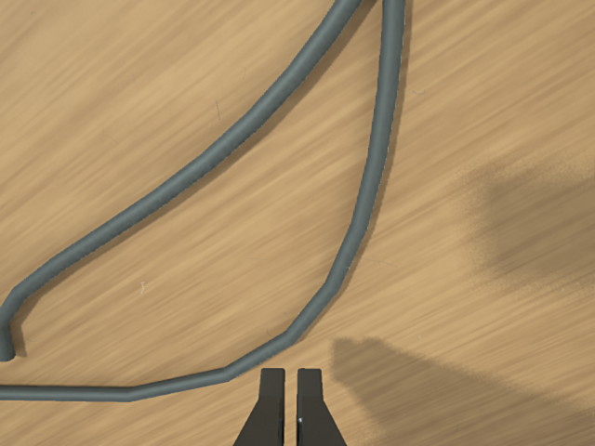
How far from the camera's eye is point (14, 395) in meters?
0.153

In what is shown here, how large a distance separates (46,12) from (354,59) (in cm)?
7.5

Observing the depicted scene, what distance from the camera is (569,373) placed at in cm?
15.3

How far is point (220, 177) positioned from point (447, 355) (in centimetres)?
10.1

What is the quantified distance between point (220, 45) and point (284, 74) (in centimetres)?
1.7

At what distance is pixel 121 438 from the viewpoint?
0.561 ft

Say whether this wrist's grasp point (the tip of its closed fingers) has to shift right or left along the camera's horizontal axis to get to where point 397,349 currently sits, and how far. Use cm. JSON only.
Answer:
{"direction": "right", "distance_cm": 3.7}

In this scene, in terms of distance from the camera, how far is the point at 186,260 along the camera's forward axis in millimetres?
133

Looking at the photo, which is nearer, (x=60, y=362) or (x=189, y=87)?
(x=189, y=87)

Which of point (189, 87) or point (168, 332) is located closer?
point (189, 87)

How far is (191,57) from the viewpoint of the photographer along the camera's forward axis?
0.105 m

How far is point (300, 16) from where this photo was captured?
0.101 meters

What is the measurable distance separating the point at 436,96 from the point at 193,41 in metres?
0.063

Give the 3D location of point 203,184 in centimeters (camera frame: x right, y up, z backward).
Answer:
(-2.7, 1.1, -12.1)

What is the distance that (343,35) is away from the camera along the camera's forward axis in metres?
0.103

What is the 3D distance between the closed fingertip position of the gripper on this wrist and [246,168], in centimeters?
6.4

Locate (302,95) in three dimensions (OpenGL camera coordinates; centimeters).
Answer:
(0.1, 3.3, -10.9)

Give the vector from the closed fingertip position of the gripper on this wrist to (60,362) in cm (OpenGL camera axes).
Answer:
(-8.4, -0.4, -3.7)

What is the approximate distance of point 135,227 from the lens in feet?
0.417

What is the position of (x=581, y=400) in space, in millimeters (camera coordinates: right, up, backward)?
(108, -68, -160)

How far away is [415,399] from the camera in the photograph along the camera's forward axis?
16.0cm

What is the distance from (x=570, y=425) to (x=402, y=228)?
0.116 meters

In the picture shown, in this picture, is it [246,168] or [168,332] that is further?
[168,332]

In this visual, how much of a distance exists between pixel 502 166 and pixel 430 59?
37 mm
